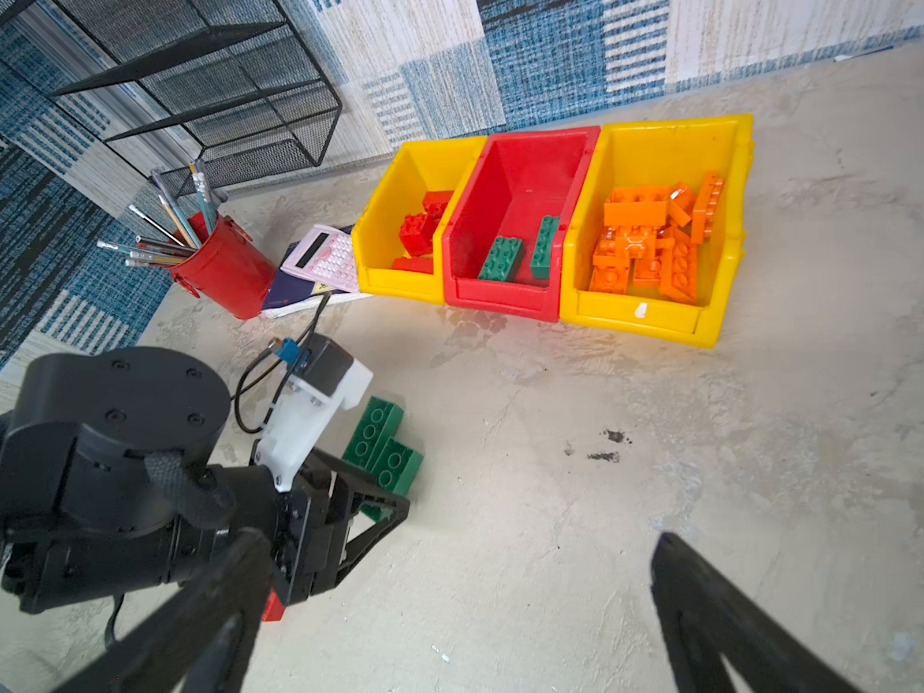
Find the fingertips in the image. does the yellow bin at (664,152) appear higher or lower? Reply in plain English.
The yellow bin at (664,152) is higher in the image.
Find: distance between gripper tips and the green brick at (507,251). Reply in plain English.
About 353 millimetres from the green brick at (507,251).
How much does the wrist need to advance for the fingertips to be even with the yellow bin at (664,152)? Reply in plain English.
Roughly 331 millimetres ahead of the tips.
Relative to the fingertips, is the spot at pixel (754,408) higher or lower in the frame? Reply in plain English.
The spot at pixel (754,408) is higher in the frame.
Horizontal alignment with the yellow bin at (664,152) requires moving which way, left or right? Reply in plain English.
I'm going with right.
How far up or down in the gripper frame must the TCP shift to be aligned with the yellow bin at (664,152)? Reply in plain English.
I'd say 71 millimetres up.
